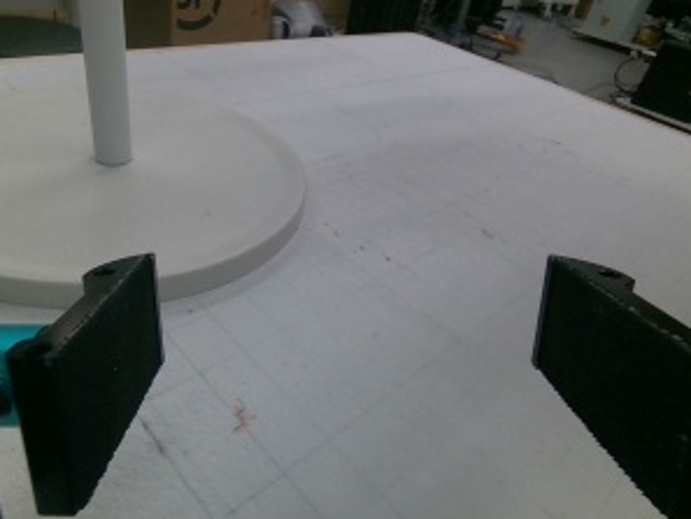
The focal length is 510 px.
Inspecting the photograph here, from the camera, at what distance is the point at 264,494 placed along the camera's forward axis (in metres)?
0.149

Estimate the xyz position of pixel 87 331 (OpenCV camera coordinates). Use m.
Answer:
(-0.039, 0.011, 0.072)

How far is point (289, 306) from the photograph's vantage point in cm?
21.7

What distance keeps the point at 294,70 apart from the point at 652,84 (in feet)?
8.758

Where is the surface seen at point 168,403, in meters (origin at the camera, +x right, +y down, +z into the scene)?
(-0.060, 0.049, 0.165)

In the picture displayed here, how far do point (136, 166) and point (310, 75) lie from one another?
25.9 centimetres

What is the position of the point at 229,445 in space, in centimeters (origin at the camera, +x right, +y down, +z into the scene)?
(-3.7, 6.0, 15.8)

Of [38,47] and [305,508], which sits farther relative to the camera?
[38,47]

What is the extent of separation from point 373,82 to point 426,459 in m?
0.402

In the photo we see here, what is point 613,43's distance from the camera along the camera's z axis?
12.744ft

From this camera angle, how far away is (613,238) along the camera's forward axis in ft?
1.089

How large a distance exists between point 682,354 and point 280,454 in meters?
0.122

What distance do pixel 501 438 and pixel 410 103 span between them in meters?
0.347

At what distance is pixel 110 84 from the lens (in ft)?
0.762

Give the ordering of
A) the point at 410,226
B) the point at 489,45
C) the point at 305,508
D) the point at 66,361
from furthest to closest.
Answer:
1. the point at 489,45
2. the point at 410,226
3. the point at 305,508
4. the point at 66,361

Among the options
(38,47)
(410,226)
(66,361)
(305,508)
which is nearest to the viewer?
(66,361)

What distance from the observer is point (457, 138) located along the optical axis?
41.9 cm

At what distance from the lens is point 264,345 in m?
0.196

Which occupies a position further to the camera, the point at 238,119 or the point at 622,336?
the point at 238,119

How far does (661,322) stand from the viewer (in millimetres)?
77

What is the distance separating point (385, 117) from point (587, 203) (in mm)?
166

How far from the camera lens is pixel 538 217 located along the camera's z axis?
334 millimetres
